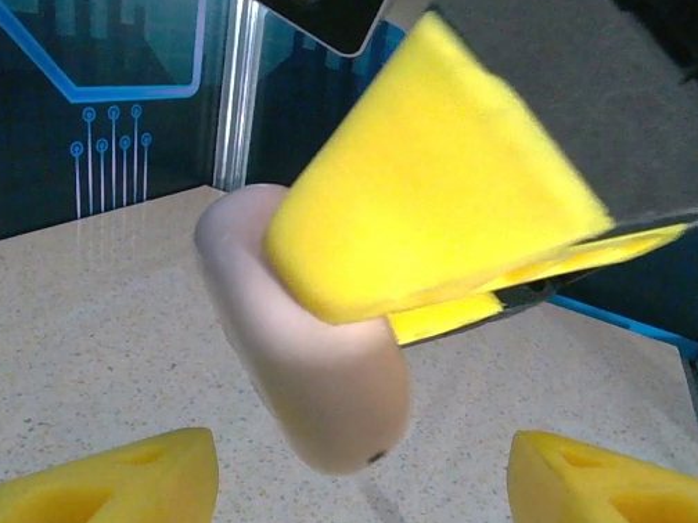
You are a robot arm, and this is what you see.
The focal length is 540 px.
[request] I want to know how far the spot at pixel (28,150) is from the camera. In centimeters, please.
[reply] Estimated at 58cm.
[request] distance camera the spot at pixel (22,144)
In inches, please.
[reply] 22in from the camera.
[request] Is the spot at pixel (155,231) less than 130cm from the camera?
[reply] Yes
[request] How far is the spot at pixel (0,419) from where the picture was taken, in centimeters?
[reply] Estimated at 35cm.
